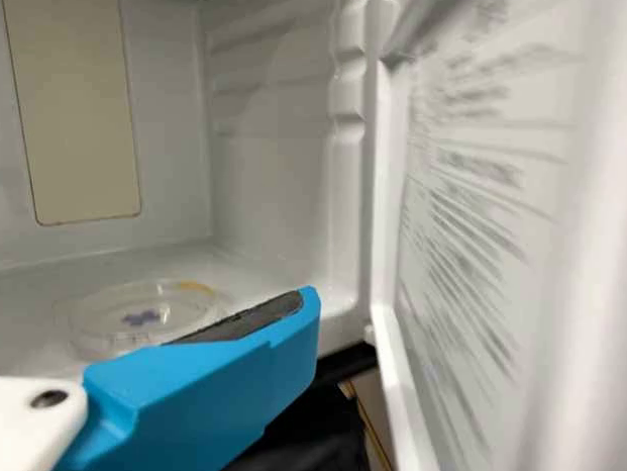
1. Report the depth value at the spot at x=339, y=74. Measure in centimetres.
about 32.5 centimetres
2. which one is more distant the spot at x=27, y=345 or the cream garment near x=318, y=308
not in view
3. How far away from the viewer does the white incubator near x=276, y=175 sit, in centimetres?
about 41.0 centimetres
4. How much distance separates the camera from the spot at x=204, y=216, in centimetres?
about 51.6 centimetres
